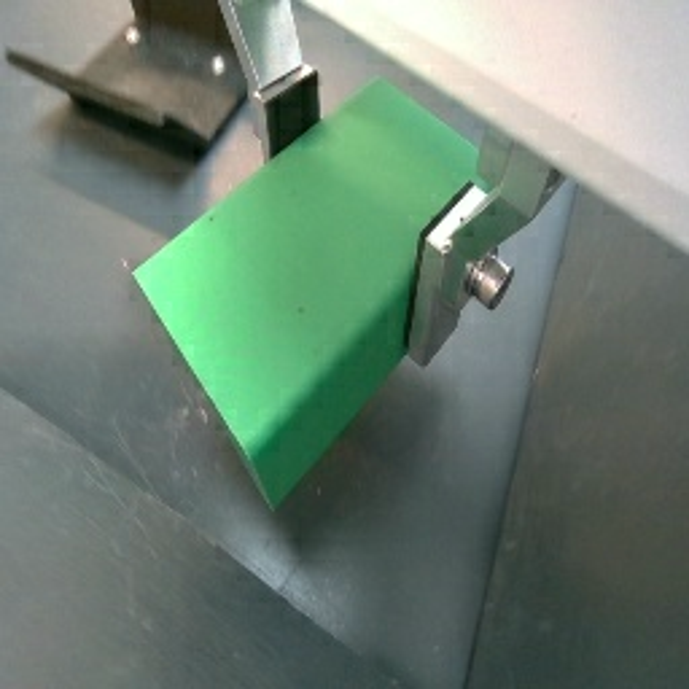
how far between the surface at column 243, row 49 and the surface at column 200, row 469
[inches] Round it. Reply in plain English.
About 5 in.
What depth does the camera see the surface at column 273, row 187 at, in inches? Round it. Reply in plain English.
The surface at column 273, row 187 sits about 5 in away.
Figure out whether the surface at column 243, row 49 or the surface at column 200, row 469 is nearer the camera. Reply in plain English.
Pretty sure it's the surface at column 243, row 49.
